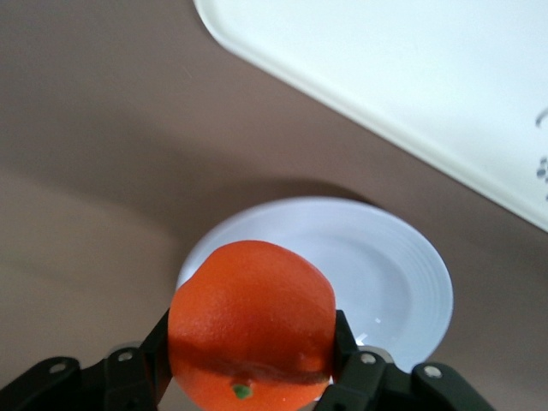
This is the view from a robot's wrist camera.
Q1. Is the spot at (420, 56) farther from the camera than the spot at (254, 205), or is it the other way around?
A1. The spot at (254, 205)

Q2. the camera and the spot at (60, 128) less than 20 cm apart? Write 1 for yes and 0 for no.
A2. 0

Q3. Let me check the distance from the spot at (435, 306) to the spot at (60, 128).
A3. Roughly 32.4 cm

Q4. What's the depth to the spot at (502, 102)?
A4. Roughly 21.0 cm

